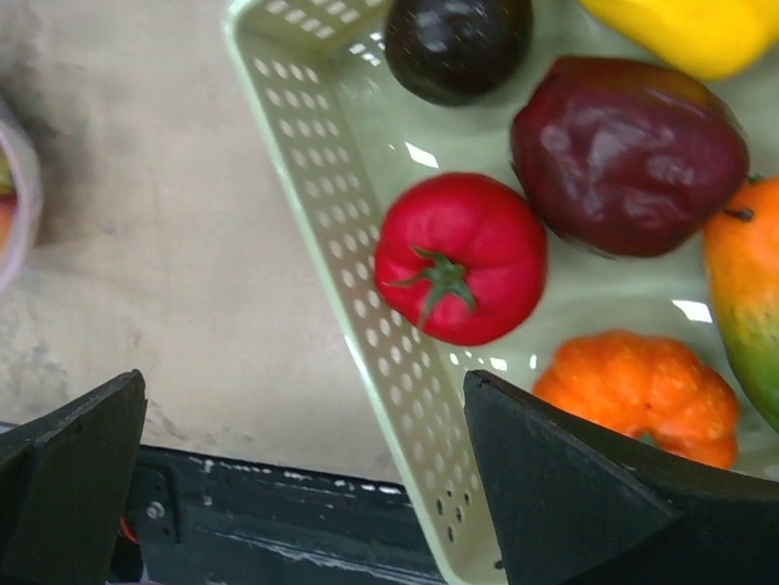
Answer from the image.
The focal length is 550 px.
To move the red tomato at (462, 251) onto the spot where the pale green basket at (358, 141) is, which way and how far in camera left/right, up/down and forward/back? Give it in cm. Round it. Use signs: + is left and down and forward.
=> 4, -7, 7
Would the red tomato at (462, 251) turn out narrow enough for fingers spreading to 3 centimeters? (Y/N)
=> N.
